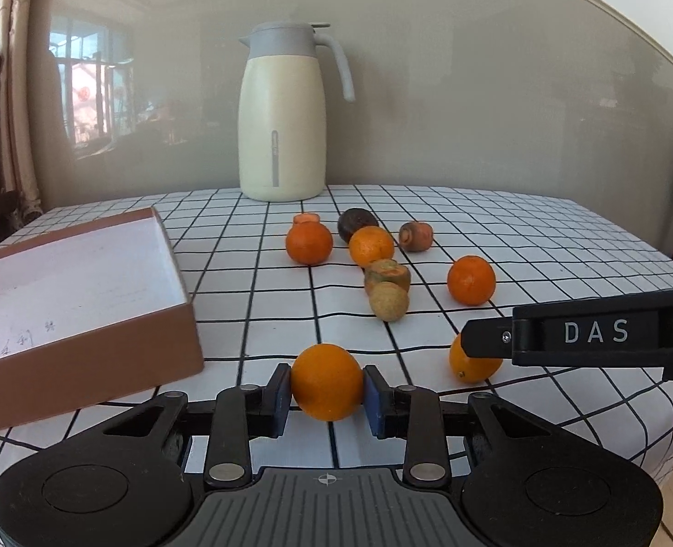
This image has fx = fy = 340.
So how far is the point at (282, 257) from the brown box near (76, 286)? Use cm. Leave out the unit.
20.0

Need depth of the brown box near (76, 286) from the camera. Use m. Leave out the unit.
0.245

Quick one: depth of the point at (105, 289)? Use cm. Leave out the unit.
24.6

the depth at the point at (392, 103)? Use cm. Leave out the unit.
56.0

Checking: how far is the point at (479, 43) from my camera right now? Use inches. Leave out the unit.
20.2

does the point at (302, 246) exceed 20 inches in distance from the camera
No

